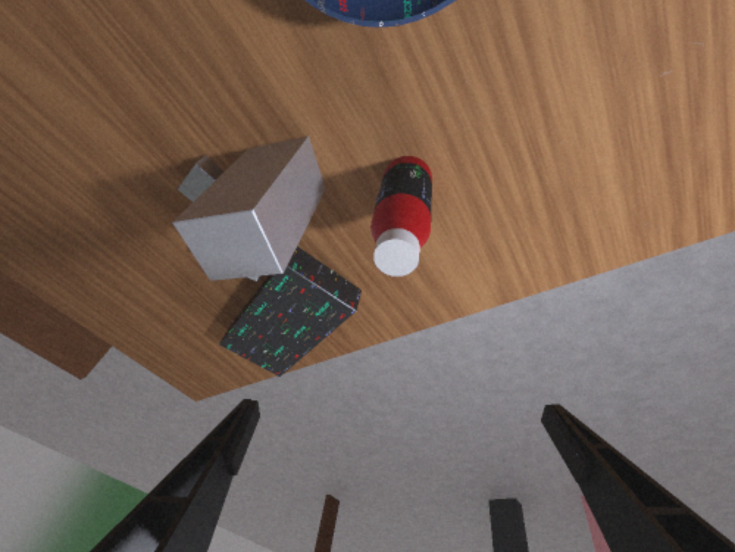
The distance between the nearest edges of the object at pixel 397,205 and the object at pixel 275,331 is 11.1 centimeters.
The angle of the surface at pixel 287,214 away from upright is 0°.
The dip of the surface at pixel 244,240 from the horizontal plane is 0°.
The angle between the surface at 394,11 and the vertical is 24°.
